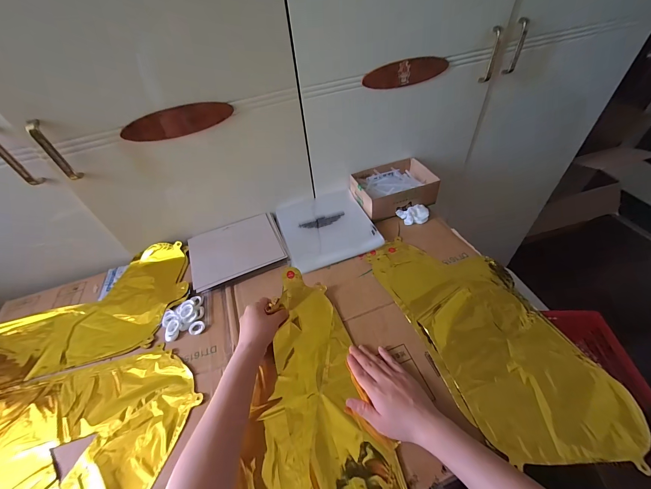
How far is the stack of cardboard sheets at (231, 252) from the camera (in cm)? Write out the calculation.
Opposite edges: (190, 266), (279, 231)
Real span ≈ 21.7 cm
Span in the image = sqrt((279 - 190)^2 + (266 - 231)^2) = 96 px
Focal length ≈ 280 px
Depth = focal length * real span / span in the image = 280 * 21.7 / 96 = 63.3 cm
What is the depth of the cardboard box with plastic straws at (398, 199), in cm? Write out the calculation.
Opposite edges: (356, 201), (436, 176)
Real span ≈ 20.9 cm
Span in the image = sqrt((436 - 356)^2 + (201 - 176)^2) = 84 px
Depth = focal length * real span / span in the image = 280 * 20.9 / 84 = 69.7 cm
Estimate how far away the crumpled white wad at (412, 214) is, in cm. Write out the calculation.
Opposite edges: (396, 214), (429, 211)
Real span ≈ 7.9 cm
Span in the image = sqrt((429 - 396)^2 + (214 - 211)^2) = 33 px
Depth = focal length * real span / span in the image = 280 * 7.9 / 33 = 67.0 cm
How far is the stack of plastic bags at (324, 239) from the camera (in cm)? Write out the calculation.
Opposite edges: (288, 255), (375, 226)
Real span ≈ 21.9 cm
Span in the image = sqrt((375 - 288)^2 + (255 - 226)^2) = 92 px
Depth = focal length * real span / span in the image = 280 * 21.9 / 92 = 66.7 cm
